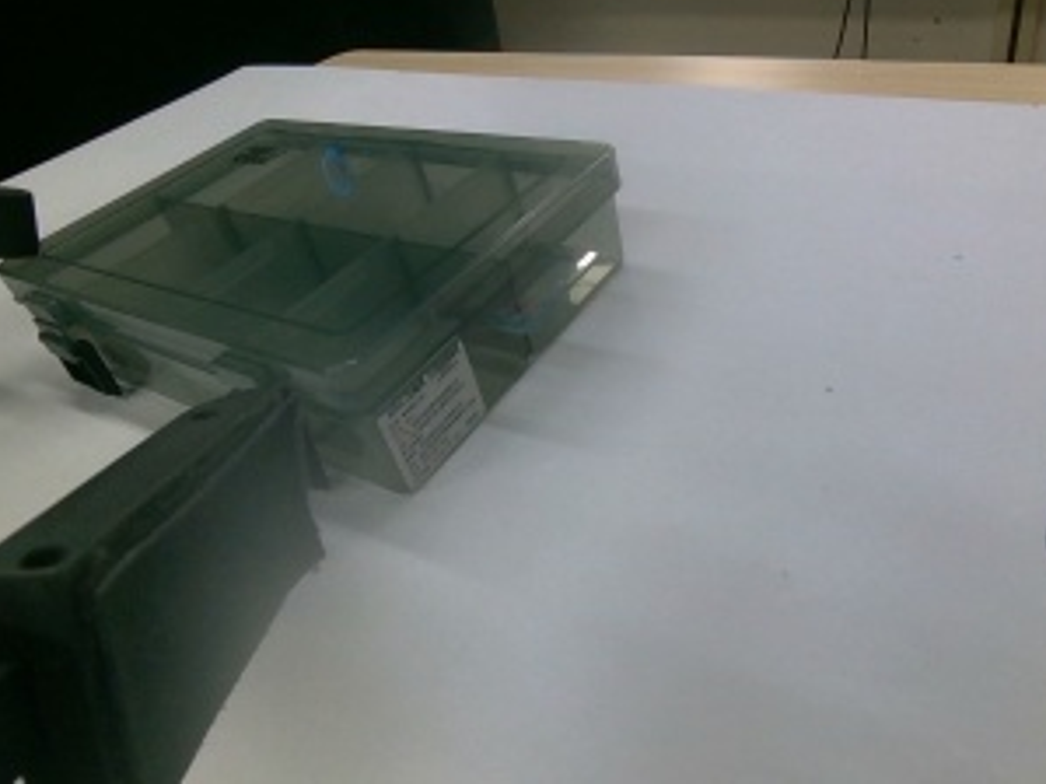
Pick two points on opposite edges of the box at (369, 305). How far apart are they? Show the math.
Physical span: about 20.6 cm
Edges: (4, 280), (569, 320)
Span in the image = sqrt((569 - 4)^2 + (320 - 280)^2) = 566 px
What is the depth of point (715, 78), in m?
0.475
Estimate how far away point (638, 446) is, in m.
0.213
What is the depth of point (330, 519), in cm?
21.2
